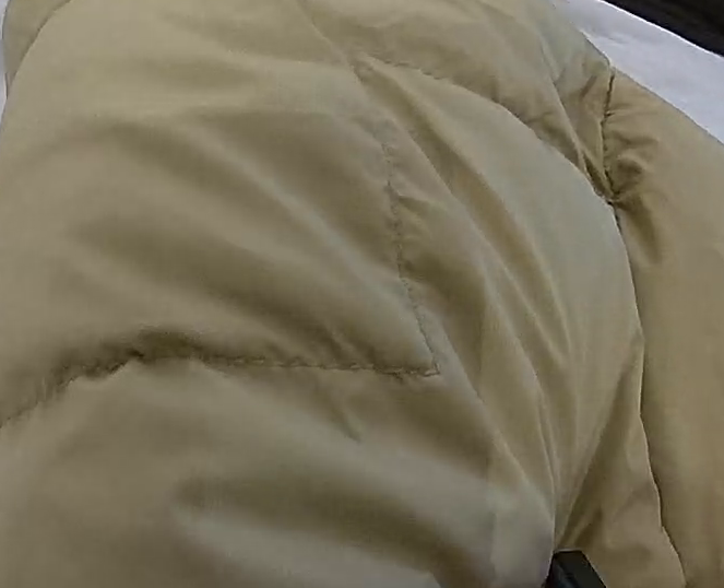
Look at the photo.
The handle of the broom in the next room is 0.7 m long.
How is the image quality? The picture is a little soft, with muted, even lighting.
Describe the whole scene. A tan, padded piece of fabric with stitched seams and soft wrinkles fills most of the view. A white surface shows at the upper right, with something dark in the top right corner. A small black tip pokes in at the bottom edge.
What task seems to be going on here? Handling or folding a puffy item
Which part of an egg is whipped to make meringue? The egg white
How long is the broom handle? The broom handle is 0.7 m long.
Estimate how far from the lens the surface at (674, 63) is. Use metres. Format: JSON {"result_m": 0.563}
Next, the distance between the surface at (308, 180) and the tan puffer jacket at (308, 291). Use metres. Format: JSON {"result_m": 0.020}
